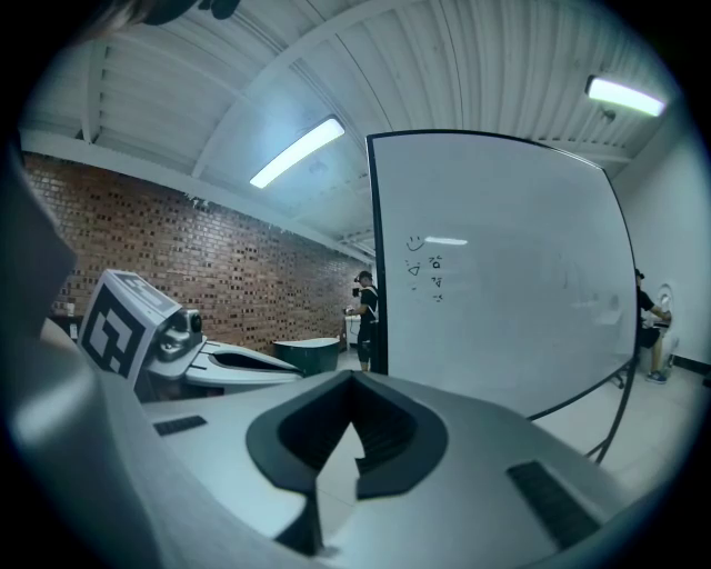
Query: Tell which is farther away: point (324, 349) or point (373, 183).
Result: Point (324, 349) is further.
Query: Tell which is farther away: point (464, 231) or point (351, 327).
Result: Point (351, 327) is further.
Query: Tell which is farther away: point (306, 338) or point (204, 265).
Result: Point (306, 338) is further.
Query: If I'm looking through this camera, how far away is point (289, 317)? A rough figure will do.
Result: Estimated at 2.6m.
